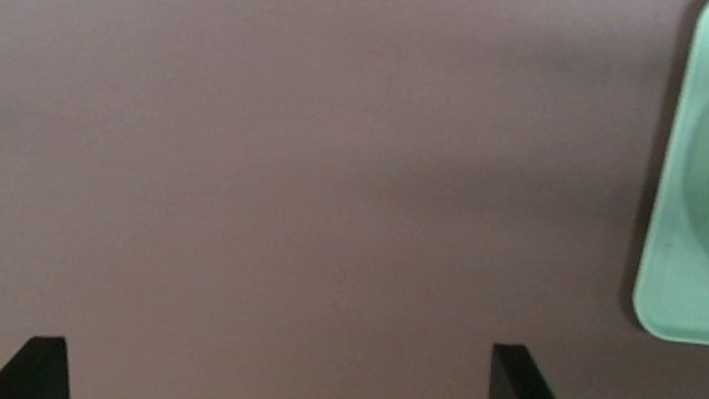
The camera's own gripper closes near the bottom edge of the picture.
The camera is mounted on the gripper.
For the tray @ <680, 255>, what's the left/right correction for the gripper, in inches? Right 10.6 in.
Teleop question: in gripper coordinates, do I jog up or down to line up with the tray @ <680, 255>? Down.
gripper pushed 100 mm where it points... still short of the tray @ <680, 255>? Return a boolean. True
